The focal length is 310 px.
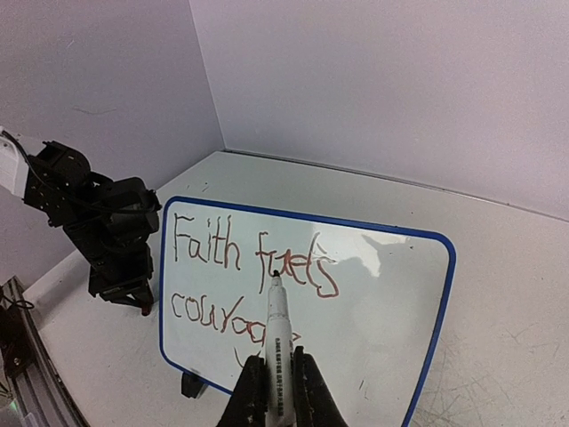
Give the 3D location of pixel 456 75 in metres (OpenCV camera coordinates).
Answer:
(0.339, -0.263, 0.471)

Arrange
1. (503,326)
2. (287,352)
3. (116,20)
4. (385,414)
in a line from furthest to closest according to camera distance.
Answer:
(116,20) → (503,326) → (385,414) → (287,352)

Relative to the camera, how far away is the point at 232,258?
0.944 ft

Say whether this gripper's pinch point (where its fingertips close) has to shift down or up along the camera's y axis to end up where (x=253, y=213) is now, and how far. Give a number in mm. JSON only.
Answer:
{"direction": "up", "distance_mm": 52}

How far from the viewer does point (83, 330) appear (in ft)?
1.405

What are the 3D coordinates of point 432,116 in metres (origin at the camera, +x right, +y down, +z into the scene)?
(0.316, -0.200, 0.548)

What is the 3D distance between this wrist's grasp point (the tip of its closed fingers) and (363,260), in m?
0.158

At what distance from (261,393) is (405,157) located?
2.152 feet

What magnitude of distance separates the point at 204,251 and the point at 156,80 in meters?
0.634

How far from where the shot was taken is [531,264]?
0.379 metres

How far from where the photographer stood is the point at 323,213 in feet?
1.943

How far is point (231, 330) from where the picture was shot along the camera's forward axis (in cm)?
29.8

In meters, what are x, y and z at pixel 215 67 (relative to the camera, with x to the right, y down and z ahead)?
(-0.183, -0.435, 0.824)

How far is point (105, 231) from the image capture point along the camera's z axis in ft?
1.088

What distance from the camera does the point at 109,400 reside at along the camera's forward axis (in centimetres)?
32.2

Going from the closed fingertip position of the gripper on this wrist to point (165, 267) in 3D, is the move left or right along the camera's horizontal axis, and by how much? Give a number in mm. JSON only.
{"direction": "left", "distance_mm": 129}

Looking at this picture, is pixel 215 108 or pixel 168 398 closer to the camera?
pixel 168 398

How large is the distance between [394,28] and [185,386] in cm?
68.3

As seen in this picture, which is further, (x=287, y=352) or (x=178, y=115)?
(x=178, y=115)

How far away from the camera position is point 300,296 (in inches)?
10.28

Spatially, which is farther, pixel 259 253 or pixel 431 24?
pixel 431 24

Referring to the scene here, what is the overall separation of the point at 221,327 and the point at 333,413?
26.2 centimetres

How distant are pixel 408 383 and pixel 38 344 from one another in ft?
1.893

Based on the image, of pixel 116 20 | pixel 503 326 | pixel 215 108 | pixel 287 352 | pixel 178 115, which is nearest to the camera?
pixel 287 352

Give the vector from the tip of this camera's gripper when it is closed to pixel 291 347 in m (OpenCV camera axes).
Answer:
(0.002, -0.005, 0.005)

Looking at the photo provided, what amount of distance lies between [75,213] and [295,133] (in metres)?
0.613

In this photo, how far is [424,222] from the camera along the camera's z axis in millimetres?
514
